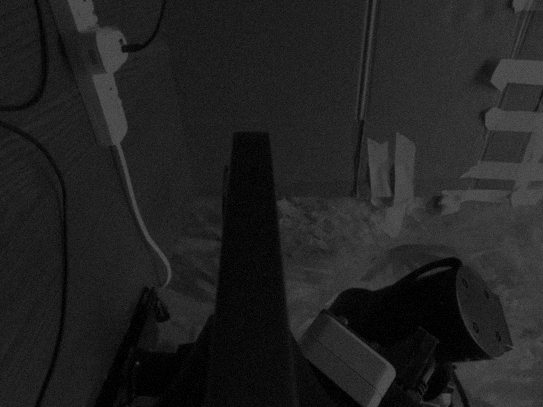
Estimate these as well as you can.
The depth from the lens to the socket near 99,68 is forty-three centimetres.
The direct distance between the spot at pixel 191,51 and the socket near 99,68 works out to forty-four centimetres.
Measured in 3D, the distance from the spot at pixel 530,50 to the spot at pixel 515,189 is thirty-six centimetres.
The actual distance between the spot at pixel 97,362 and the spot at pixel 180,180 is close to forty-nine centimetres.
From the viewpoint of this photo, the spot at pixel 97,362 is fifty centimetres away.
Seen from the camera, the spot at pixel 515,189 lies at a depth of one hundred centimetres.
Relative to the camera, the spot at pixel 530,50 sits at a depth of eighty centimetres.
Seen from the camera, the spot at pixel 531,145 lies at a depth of ninety-two centimetres.
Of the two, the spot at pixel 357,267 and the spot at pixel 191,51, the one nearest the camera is the spot at pixel 191,51.
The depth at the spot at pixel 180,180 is ninety centimetres.
